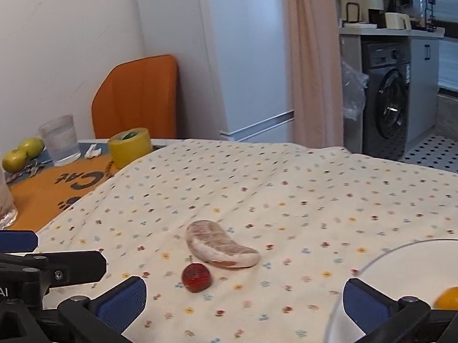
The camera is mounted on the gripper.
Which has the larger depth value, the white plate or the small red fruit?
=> the small red fruit
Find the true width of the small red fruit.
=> roughly 2.5 centimetres
